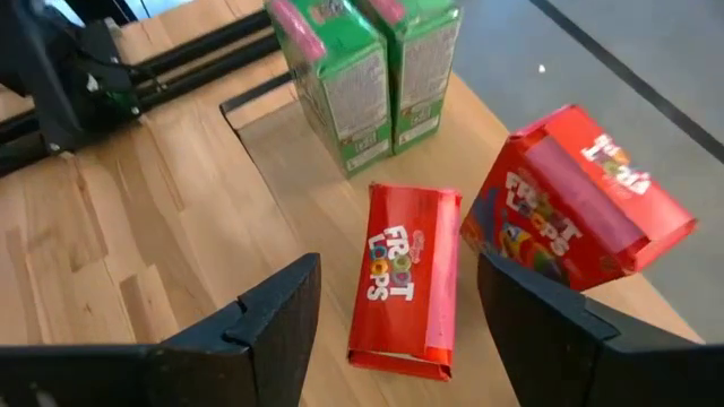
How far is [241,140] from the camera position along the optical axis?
317 mm

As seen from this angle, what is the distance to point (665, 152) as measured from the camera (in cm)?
141.7

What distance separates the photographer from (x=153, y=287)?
0.41 m

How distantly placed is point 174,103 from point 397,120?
40.9cm

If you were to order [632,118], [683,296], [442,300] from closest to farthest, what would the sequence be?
[442,300]
[683,296]
[632,118]

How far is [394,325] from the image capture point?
0.424 ft

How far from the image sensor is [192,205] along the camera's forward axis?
0.46 m

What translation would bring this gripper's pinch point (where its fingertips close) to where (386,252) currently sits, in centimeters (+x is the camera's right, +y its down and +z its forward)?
(-0.4, 0.0, 3.1)

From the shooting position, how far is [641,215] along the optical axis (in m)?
0.14

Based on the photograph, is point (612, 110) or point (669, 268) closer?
point (669, 268)

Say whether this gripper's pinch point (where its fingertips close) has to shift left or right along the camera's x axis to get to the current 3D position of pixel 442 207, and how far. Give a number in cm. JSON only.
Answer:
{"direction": "right", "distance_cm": 1.9}

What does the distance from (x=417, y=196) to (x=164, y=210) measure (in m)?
0.41

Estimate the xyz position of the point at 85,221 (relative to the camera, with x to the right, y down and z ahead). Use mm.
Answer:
(-353, 21, 452)

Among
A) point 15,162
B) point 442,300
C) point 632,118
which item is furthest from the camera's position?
point 632,118

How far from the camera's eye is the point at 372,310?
13.3 centimetres

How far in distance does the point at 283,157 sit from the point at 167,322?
24.2 centimetres

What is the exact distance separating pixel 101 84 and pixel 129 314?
11.78 inches

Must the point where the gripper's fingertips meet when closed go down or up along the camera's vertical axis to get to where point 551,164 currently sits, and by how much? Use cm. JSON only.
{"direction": "up", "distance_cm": 3.5}

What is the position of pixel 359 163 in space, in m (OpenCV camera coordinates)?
(-0.008, -0.031, 0.283)

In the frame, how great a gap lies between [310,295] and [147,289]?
16.00 inches

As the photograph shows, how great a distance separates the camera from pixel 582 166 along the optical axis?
0.15 metres

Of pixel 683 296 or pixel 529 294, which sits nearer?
pixel 529 294

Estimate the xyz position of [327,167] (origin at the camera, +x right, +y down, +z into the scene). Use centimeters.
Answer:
(-3.4, -2.9, 30.2)

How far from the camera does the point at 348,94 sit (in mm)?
208

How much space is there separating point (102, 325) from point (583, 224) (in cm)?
47.3

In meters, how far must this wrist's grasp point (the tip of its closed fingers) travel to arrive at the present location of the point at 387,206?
0.04

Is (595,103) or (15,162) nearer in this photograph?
(15,162)
